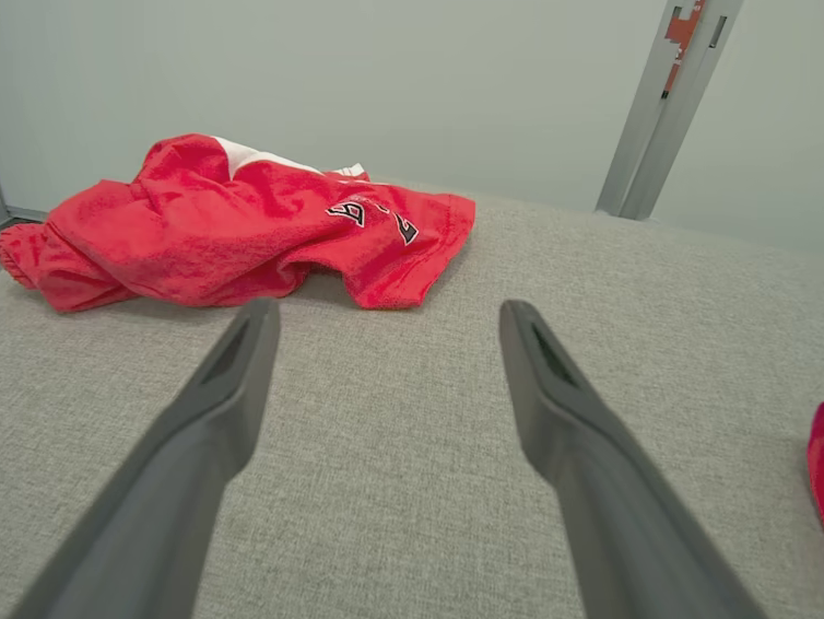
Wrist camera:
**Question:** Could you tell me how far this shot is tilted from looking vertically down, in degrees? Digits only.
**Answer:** 50

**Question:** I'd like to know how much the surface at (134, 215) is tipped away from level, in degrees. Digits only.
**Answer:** 11

